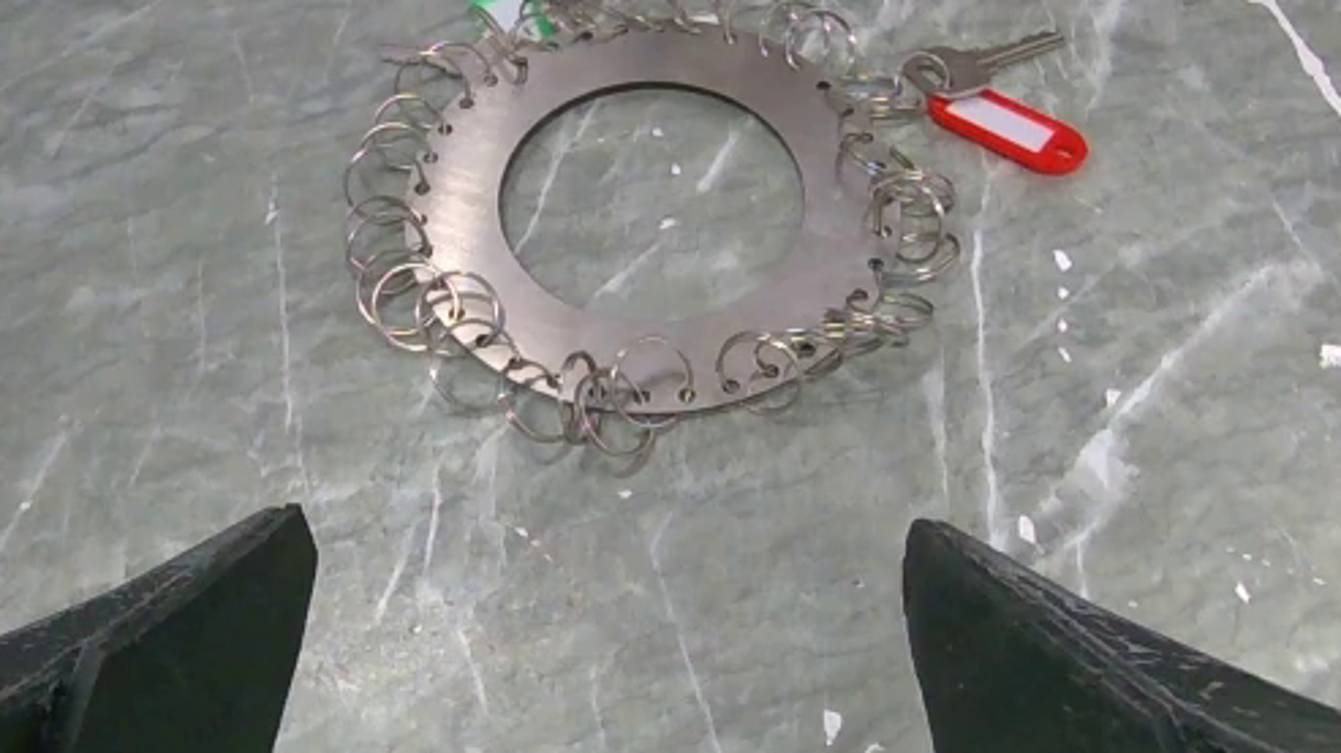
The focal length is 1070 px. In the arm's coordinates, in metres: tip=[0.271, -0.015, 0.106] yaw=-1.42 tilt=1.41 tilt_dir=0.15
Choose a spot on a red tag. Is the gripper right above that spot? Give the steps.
Red tag: pixel (988, 118)
Going straight down, the gripper lands at: (642, 724)
Gap right in the image ~ 0.103 m
Gap up in the image ~ 0.173 m
Image right, in the arm's axes = (cos(yaw), sin(yaw)) = (cos(-1.42), sin(-1.42)) = (0.150, -0.989)
Image up, in the arm's axes = (-sin(yaw), cos(yaw)) = (0.989, 0.150)
Move = gap right * image right + gap up * image up = 0.103 * (0.150, -0.989) + 0.173 * (0.989, 0.150) = (0.187, -0.076) m
New position = tip + move = (0.271, -0.015) + (0.187, -0.076) = (0.458, -0.091) m
Distance to move = sqrt(0.187**2 + (-0.076)**2) = 0.202 m
Lined up (within 0.02 m)? 0.202 >= 0.02, so no
